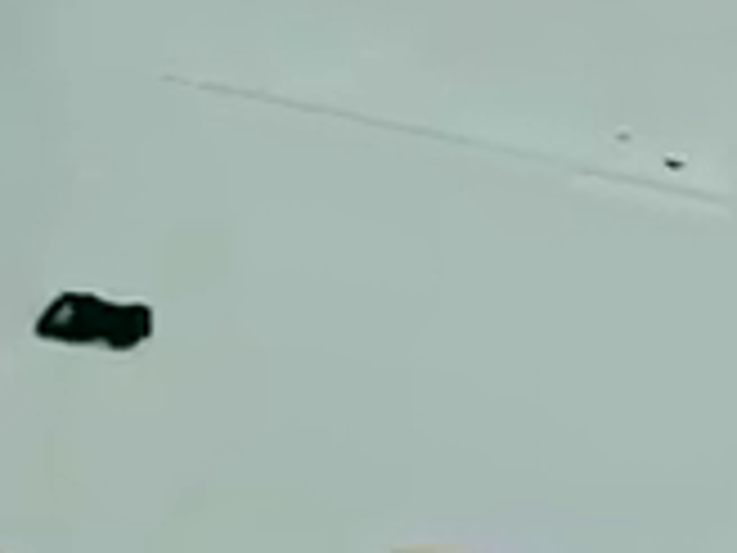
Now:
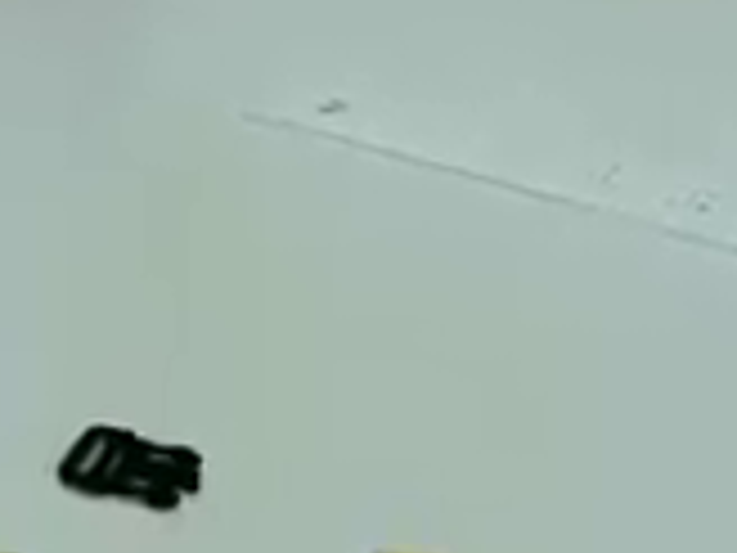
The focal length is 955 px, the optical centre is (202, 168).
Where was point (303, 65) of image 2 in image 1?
[215, 42]
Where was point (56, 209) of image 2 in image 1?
[12, 157]
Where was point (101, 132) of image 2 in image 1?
[42, 99]
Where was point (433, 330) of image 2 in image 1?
[340, 234]
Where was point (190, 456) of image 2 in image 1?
[151, 324]
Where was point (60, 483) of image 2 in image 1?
[47, 349]
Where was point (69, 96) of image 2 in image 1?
[10, 71]
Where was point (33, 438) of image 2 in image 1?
[19, 320]
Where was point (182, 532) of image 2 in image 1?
[150, 378]
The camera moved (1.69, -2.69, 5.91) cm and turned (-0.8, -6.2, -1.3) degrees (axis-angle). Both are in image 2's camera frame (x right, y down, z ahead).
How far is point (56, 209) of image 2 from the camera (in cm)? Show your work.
Same point in image 1: (12, 157)
Lens distortion: small
With the camera's turn undone = (12, 157) rotated by (0.8, 6.2, 1.3) degrees = (118, 141)
Parallax in y = 141 - 209 = -68 px
Pixels from centre = 141 - 168 = -27 px
Depth = (focal length * move down - pixels from centre * move ahead) / parallax = (955 * (-2.69) - (-27) * 5.91) / (-68) = (-2568.95 - (-159.57)) / (-68) = -2409.38 / (-68) = 35.4 cm
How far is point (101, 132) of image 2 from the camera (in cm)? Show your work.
Same point in image 1: (42, 99)
Lens distortion: small
With the camera's turn undone = (42, 99) rotated by (0.8, 6.2, 1.3) degrees = (148, 84)
Parallax in y = 84 - 132 = -48 px
Pixels from centre = 84 - 168 = -84 px
Depth = (focal length * move down - pixels from centre * move ahead) / parallax = (955 * (-2.69) - (-84) * 5.91) / (-48) = (-2568.95 - (-496.44)) / (-48) = -2072.51 / (-48) = 43.2 cm
